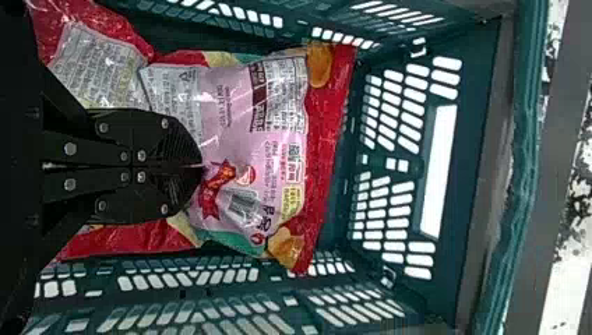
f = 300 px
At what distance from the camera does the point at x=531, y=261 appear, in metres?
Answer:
1.7
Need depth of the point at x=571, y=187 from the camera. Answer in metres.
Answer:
1.7
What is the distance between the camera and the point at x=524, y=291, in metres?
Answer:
1.7
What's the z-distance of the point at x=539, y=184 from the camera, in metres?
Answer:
1.6
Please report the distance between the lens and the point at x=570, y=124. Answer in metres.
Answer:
1.7
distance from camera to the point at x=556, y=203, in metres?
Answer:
1.7
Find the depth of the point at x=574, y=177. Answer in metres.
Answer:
1.7
